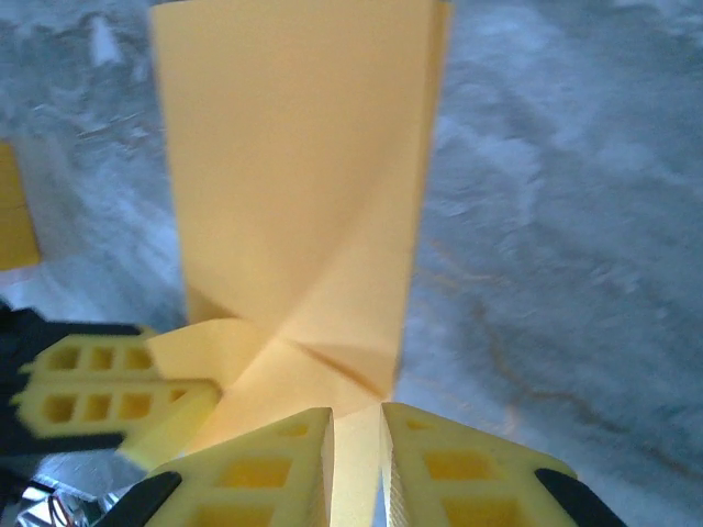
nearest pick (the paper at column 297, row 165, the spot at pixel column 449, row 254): the spot at pixel column 449, row 254
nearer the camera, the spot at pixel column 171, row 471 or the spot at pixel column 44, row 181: the spot at pixel column 171, row 471
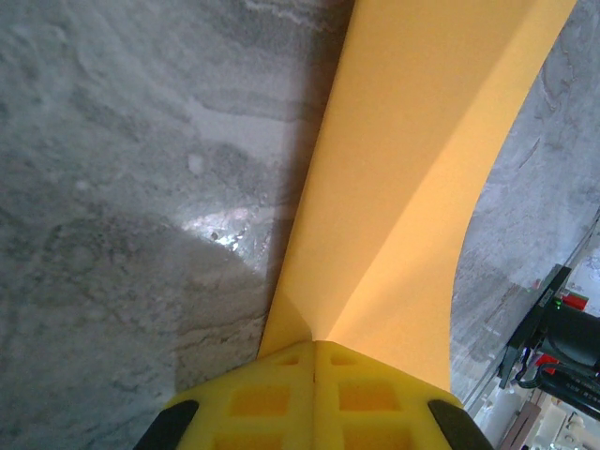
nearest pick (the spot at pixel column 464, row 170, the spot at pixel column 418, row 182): the spot at pixel column 418, row 182
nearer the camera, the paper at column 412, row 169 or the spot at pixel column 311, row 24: the spot at pixel column 311, row 24
